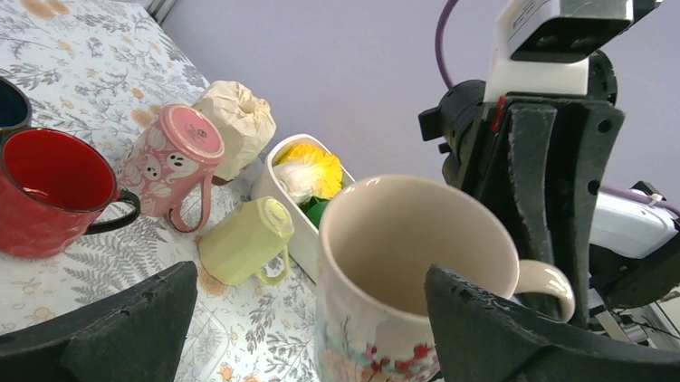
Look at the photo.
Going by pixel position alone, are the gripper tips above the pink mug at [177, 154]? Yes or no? No.
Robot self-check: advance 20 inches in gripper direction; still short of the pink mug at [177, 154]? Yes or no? no
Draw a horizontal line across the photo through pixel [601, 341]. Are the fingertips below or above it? The fingertips appear above pixel [601, 341] in the photo.
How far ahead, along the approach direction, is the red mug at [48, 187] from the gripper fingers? Only counting the approach direction, the red mug at [48, 187] is forward of the fingertip plane by 7.3 inches.
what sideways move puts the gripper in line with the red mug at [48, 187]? I need to move sideways to line up with the red mug at [48, 187], and the move is 10.1 inches to the left.
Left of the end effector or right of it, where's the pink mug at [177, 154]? Relative to the gripper, the pink mug at [177, 154] is on the left.
